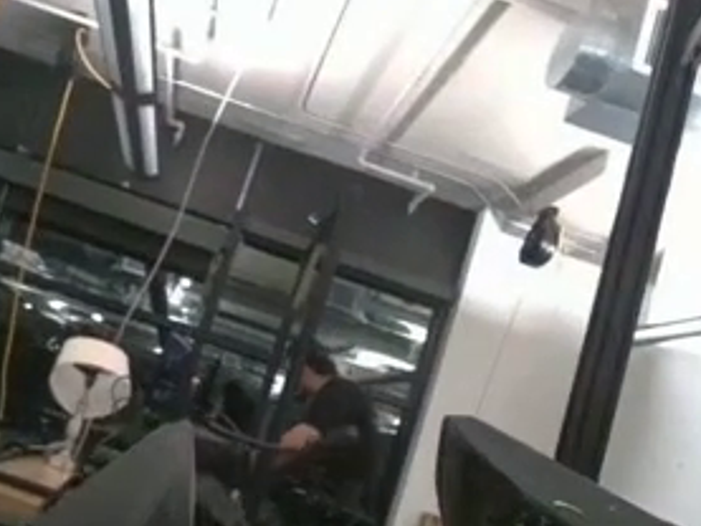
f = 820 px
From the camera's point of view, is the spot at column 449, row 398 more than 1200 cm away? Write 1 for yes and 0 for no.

0

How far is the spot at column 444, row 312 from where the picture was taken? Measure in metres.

roughly 5.434 m

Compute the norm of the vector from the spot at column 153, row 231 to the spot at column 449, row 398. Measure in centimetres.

roughly 211.4 cm

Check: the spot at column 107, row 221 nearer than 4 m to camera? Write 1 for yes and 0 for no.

0

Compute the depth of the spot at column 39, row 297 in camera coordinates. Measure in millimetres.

roughly 4753 mm

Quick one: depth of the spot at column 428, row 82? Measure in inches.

roughly 168.2 in

